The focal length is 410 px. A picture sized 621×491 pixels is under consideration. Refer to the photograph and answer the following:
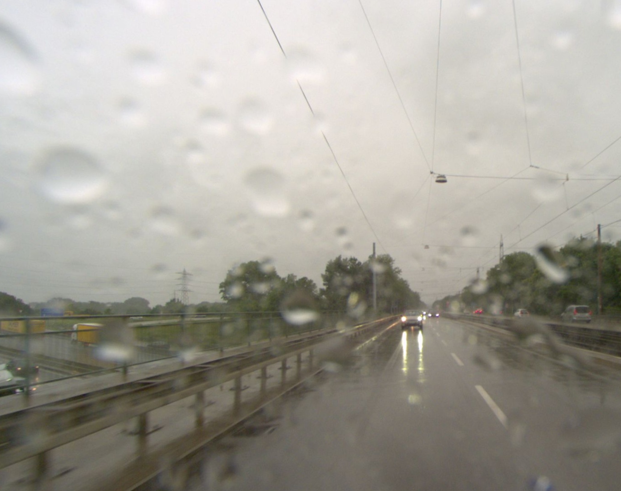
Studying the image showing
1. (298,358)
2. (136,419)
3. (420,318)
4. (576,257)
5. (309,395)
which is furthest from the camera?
(576,257)

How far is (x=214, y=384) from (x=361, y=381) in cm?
368

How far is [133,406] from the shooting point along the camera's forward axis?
472 centimetres

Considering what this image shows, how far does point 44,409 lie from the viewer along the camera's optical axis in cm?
758

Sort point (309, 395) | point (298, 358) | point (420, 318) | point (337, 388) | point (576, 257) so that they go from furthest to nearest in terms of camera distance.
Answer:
1. point (576, 257)
2. point (420, 318)
3. point (298, 358)
4. point (337, 388)
5. point (309, 395)

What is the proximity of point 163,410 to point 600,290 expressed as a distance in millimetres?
54608

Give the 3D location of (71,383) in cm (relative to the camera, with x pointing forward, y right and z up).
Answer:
(904, -441, -272)

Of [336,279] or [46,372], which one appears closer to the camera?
[46,372]

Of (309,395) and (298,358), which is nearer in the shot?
(309,395)

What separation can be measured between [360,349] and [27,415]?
11.2 metres

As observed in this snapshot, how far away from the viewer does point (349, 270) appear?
7106cm

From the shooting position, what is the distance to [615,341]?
1358 cm

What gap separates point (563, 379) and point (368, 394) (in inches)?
167

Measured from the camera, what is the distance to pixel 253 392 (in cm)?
819

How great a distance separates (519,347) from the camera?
556 inches

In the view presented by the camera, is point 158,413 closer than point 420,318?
Yes

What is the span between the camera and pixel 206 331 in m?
13.9

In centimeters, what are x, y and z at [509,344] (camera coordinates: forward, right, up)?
(1498, 795, -390)

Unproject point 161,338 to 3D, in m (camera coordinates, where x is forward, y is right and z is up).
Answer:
(11.90, -3.71, -2.49)

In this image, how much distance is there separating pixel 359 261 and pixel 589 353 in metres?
61.2

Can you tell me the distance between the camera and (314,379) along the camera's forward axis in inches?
377

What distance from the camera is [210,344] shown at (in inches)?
560

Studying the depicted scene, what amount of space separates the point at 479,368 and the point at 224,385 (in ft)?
21.1
